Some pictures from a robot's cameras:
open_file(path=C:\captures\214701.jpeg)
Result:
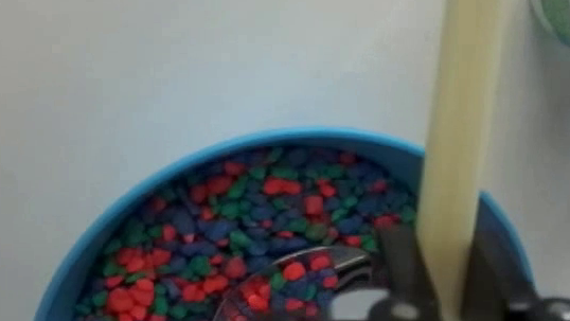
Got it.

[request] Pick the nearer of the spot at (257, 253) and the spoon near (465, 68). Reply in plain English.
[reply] Looking at the spot at (257, 253) and the spoon near (465, 68), what sits nearer the lens is the spoon near (465, 68).
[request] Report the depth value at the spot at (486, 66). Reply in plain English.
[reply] The spot at (486, 66) sits 145mm from the camera.
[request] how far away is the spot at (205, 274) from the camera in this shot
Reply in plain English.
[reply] The spot at (205, 274) lies at roughly 269mm from the camera.
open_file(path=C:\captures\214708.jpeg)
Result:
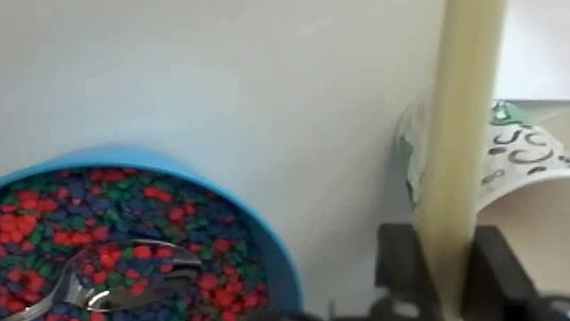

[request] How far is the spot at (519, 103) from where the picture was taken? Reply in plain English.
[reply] The spot at (519, 103) appears at a camera distance of 381mm.
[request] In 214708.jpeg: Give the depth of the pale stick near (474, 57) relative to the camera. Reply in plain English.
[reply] The camera sees the pale stick near (474, 57) at a depth of 144mm.
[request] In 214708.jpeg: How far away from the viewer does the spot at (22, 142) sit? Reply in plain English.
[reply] The picture puts the spot at (22, 142) at a depth of 369mm.
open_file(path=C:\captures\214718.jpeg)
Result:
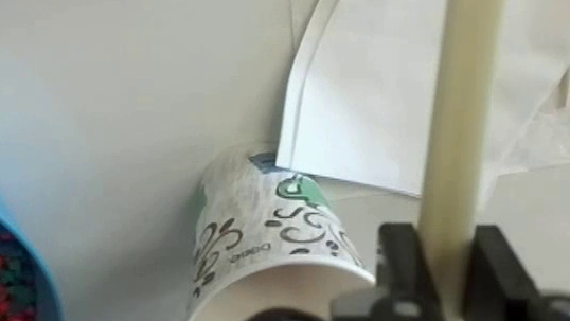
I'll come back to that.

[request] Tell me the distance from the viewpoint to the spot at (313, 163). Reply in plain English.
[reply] The spot at (313, 163) has a depth from the camera of 375mm.
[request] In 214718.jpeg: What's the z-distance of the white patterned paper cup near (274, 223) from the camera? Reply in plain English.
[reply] The white patterned paper cup near (274, 223) lies at roughly 314mm from the camera.
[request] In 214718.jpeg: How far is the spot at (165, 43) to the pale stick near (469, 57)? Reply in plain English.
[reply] The vector from the spot at (165, 43) to the pale stick near (469, 57) has a length of 230mm.
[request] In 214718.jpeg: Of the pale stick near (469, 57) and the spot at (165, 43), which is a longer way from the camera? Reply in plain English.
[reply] As for the pale stick near (469, 57) and the spot at (165, 43), the farther away is the spot at (165, 43).
